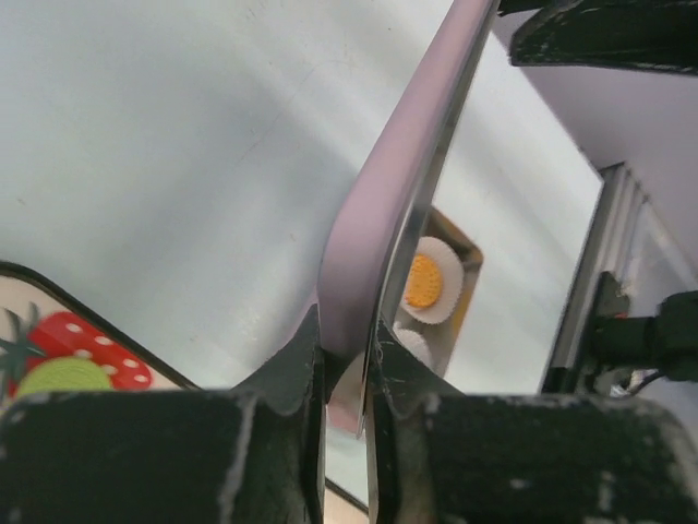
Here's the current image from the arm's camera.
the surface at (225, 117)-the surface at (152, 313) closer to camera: surface at (152, 313)
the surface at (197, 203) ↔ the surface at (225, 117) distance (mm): 74
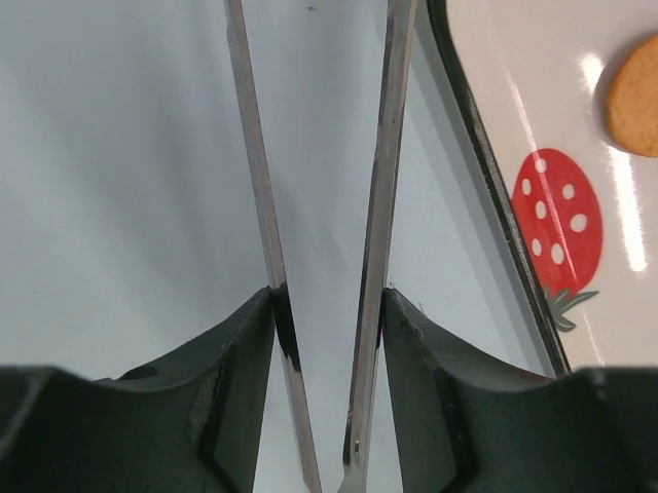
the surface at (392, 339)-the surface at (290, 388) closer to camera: surface at (392, 339)
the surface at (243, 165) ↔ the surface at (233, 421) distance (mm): 115
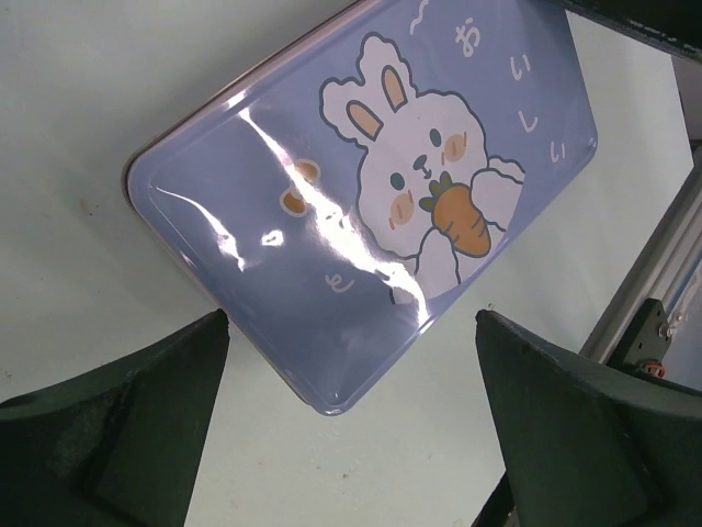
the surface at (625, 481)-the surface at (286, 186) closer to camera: surface at (625, 481)
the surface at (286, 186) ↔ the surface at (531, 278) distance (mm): 226
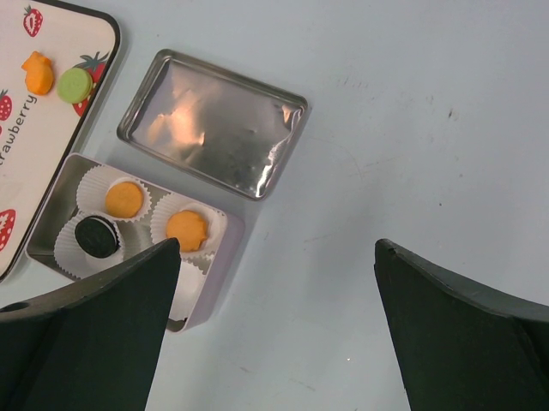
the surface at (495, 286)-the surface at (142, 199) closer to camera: surface at (495, 286)
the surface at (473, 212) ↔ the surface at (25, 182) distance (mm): 488
